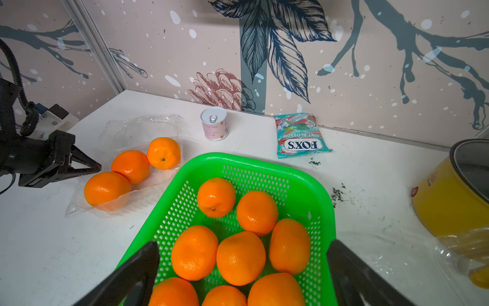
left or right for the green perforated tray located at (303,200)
Measured against the claw, the green perforated tray lies right.

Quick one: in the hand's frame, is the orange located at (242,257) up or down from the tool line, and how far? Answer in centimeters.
For the arm to point straight at the orange located at (242,257), its up/down shift in the gripper's own frame is 14.8 centimetres down.

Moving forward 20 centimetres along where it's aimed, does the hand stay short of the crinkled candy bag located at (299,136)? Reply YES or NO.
YES

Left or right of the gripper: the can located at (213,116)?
Horizontally, the can located at (213,116) is offset from the gripper to the left.

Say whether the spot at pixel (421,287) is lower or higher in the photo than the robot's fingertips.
In the photo, the spot at pixel (421,287) appears lower than the robot's fingertips.

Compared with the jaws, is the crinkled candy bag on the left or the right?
To center on the crinkled candy bag, the arm must translate right.

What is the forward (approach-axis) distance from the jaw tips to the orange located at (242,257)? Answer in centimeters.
The along-axis distance from the fingertips to the orange located at (242,257) works out to 9.3 centimetres.

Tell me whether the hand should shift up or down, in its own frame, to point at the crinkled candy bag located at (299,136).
For pointing at the crinkled candy bag located at (299,136), the required vertical shift in the tool frame is down.

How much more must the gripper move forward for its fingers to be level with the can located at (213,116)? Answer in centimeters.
Along the tool axis, the can located at (213,116) sits beyond the tool tip by 40.8 centimetres.

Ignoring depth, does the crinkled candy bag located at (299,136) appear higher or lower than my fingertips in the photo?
In the photo, the crinkled candy bag located at (299,136) appears higher than the fingertips.

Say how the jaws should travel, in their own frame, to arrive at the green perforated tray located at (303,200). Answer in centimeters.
The TCP reaches the green perforated tray located at (303,200) after a tool-frame translation of 10.6 centimetres right, 12.3 centimetres down and 17.6 centimetres forward.

